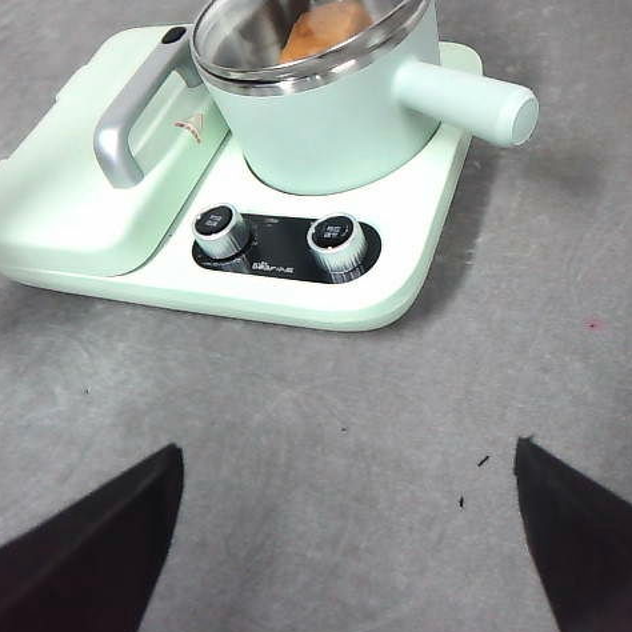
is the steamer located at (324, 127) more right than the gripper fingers No
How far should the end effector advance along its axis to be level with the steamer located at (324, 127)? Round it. 0.27 meters
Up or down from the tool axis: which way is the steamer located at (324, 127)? Up
